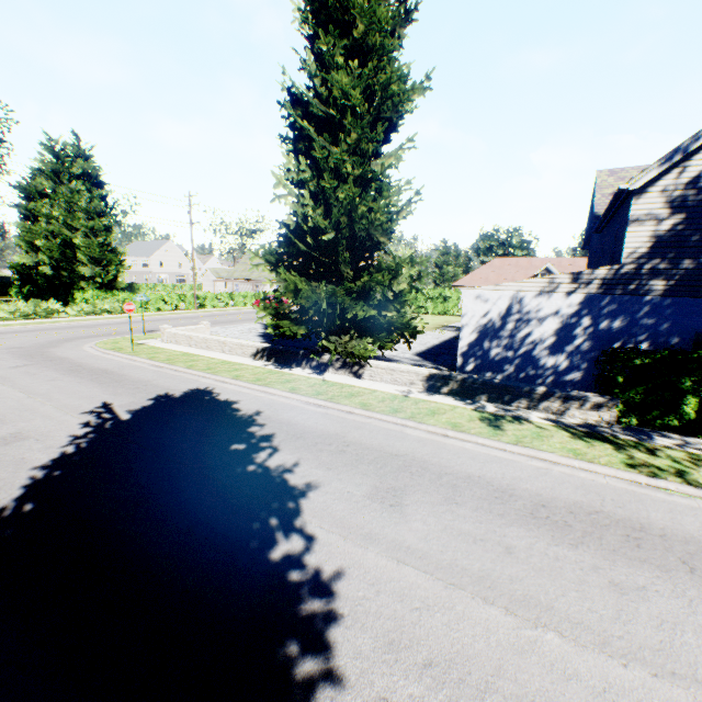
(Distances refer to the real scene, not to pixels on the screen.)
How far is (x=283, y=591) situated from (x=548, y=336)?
12450 millimetres

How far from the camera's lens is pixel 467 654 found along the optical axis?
359cm

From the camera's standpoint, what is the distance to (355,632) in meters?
3.78

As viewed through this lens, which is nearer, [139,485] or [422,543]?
[422,543]

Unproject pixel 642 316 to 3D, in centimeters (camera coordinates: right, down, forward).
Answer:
(959, -114, 1156)

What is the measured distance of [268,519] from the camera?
18.1 feet

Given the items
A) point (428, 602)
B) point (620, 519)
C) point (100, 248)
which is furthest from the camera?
point (100, 248)

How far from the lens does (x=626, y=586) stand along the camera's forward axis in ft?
14.7

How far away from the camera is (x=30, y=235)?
44.6 meters

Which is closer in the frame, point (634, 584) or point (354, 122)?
point (634, 584)

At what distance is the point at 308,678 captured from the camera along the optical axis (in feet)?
10.9

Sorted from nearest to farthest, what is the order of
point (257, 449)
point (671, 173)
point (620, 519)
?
point (620, 519) → point (257, 449) → point (671, 173)

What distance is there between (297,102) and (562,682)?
14937 mm

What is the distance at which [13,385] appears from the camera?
11.6m

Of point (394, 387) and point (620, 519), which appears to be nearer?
point (620, 519)

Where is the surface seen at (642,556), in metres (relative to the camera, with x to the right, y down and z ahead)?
(4.13, 2.92, 4.98)

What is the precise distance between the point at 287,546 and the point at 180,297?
3660 cm

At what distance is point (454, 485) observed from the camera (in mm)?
6605

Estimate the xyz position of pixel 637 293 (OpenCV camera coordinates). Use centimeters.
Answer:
(942, -189, 1152)

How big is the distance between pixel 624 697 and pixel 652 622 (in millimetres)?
1161

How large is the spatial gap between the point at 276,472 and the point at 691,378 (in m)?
10.1

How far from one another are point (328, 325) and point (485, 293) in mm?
6342

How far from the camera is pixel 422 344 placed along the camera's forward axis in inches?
842
